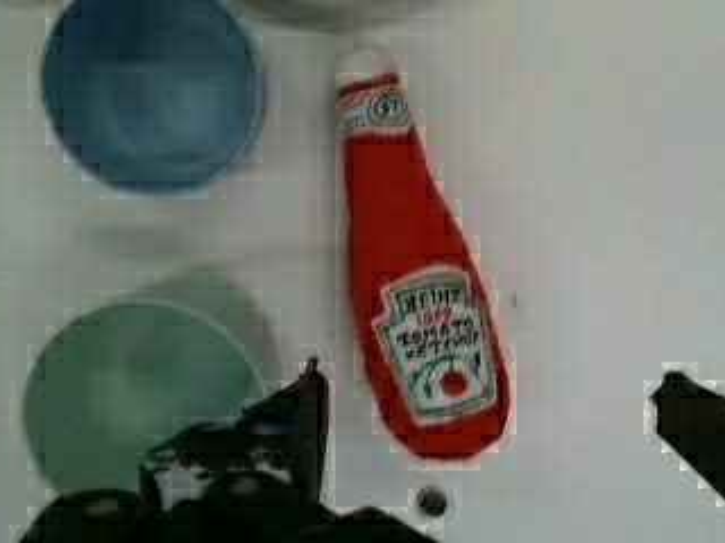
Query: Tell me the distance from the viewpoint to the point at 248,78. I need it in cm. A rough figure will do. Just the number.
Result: 37
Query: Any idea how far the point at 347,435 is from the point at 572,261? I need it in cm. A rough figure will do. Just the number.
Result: 15
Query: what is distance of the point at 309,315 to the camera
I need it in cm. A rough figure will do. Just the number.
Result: 38
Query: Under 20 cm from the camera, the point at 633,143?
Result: No.
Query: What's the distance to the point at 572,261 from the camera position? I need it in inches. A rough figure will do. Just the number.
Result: 15
